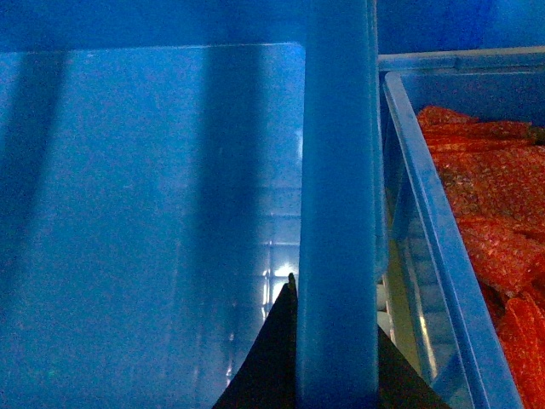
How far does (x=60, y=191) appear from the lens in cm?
26.6

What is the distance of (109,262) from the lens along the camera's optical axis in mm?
236

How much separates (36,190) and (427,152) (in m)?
0.34

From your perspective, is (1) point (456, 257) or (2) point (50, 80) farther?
(2) point (50, 80)

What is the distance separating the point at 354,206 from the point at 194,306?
178 mm

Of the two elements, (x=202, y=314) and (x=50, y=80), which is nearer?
(x=202, y=314)

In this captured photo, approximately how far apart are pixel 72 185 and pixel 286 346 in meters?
0.26

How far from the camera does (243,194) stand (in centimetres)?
24.3

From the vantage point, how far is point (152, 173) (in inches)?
10.16

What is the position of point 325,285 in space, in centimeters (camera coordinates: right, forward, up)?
(0.9, 6.6, -1.4)

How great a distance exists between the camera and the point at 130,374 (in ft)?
0.71

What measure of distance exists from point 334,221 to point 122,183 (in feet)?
0.76

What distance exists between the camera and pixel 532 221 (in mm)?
346

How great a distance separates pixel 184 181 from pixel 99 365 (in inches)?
5.23

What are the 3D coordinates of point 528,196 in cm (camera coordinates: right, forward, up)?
(27.1, 36.6, 1.6)

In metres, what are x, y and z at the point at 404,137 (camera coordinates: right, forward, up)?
(0.123, 0.332, 0.072)

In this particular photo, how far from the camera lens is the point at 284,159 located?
0.26 m

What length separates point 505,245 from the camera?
0.32 m

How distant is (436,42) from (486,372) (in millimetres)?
512

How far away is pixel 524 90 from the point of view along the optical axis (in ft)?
1.48
